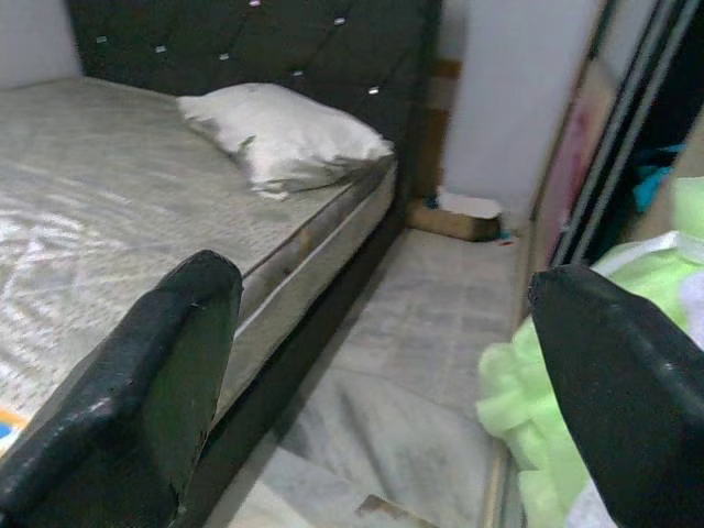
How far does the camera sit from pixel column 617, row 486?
7.4 cm
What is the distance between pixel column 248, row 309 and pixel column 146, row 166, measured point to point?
54.1 cm
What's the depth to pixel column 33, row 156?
103.8 cm
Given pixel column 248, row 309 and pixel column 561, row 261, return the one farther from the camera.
pixel column 561, row 261
